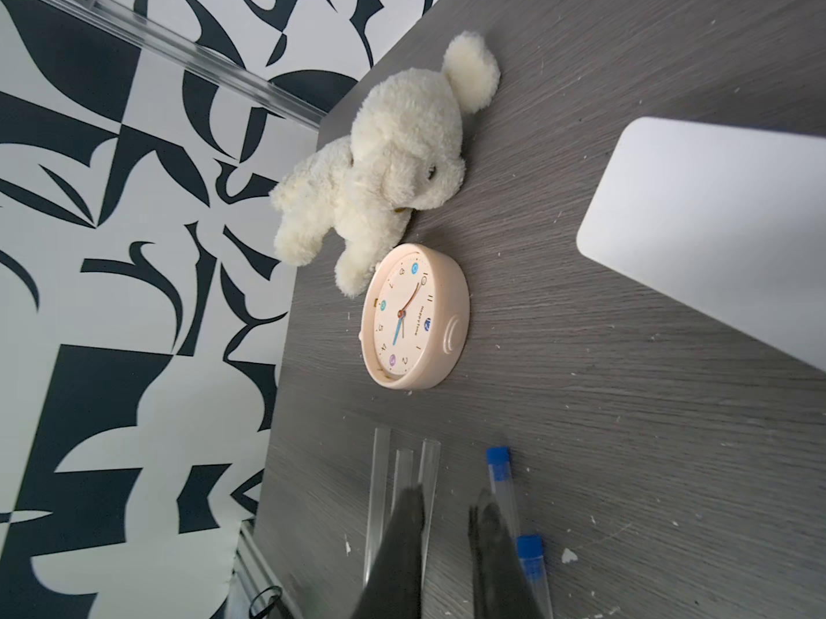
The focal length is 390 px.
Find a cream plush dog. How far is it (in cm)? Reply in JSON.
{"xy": [386, 171], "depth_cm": 30.8}
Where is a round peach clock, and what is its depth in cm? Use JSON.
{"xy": [417, 296], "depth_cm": 33.9}
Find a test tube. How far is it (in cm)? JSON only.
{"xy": [498, 458], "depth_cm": 26.6}
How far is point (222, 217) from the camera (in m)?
0.680
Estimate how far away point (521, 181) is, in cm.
31.4
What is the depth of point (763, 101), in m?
0.196
